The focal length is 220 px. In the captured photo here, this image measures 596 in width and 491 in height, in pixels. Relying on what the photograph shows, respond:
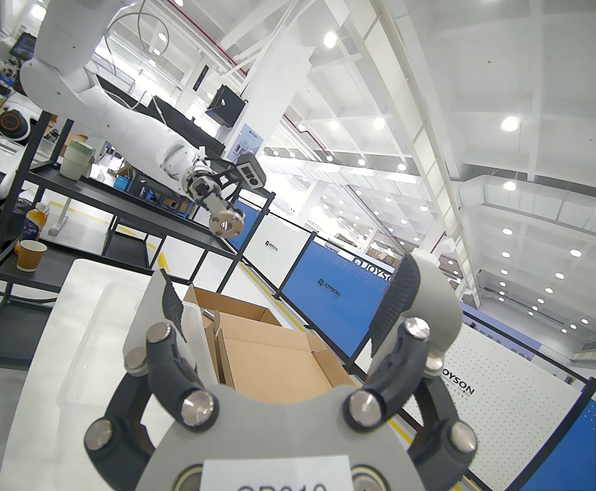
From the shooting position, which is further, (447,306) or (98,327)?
(98,327)

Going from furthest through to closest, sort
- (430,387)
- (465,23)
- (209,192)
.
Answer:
1. (465,23)
2. (209,192)
3. (430,387)

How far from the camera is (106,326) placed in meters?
0.422

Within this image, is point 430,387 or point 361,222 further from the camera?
point 361,222

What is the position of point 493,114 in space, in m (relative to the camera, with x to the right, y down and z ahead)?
(2.929, -1.888, 3.032)

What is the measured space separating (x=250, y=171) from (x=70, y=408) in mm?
453

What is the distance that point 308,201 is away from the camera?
20.965 feet

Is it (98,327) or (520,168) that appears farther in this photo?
(520,168)

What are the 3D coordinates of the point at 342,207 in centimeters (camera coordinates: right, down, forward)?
(143.0, -100.0, 659.1)

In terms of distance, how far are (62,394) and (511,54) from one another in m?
4.249

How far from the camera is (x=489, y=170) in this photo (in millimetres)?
4138

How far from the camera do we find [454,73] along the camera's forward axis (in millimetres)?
2888

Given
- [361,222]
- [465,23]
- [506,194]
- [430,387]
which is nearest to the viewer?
[430,387]

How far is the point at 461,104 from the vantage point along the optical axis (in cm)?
320.7

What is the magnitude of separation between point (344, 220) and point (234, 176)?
639.3cm

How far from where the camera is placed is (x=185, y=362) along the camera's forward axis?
7.1cm

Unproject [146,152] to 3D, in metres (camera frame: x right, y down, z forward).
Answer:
(-0.311, -0.189, 0.458)

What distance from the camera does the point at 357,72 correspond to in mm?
3286

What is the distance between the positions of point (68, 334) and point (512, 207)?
6055 mm

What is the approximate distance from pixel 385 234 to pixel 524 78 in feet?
14.406

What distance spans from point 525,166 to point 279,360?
5033mm

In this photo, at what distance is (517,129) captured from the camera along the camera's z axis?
2.989m

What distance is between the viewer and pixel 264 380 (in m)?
0.404
